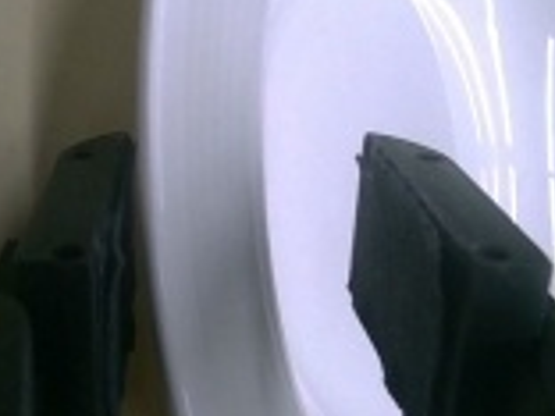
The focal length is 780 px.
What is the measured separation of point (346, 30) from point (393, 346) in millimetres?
95

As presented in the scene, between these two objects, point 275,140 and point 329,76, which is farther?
point 329,76

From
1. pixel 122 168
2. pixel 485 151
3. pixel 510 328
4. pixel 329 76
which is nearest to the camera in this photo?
pixel 510 328

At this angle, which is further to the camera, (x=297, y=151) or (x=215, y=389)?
(x=297, y=151)

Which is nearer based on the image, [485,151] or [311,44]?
[311,44]

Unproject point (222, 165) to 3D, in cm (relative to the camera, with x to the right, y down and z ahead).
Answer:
(-0.7, -0.5, 8.9)

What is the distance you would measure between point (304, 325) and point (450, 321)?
7.5 centimetres

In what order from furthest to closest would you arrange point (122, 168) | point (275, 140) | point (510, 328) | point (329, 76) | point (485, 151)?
point (485, 151), point (329, 76), point (275, 140), point (122, 168), point (510, 328)

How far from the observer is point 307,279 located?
0.500 ft

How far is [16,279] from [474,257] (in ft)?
0.141

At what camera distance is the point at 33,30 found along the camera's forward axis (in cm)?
10.9

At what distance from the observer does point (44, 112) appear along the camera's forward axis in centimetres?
11.0

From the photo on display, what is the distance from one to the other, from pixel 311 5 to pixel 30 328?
4.34 inches

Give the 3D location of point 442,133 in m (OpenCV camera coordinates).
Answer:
(0.041, -0.019, 0.201)

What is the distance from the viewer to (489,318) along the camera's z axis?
0.248ft

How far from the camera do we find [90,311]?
71 millimetres

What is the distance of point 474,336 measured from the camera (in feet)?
0.250

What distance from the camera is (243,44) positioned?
9.2 centimetres

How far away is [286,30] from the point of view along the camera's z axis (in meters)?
0.149

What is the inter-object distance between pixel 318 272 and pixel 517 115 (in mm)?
91

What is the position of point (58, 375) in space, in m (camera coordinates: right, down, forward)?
(-0.021, 0.016, 0.072)

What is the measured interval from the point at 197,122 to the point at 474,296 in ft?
0.112

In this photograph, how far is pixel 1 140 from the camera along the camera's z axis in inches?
4.10
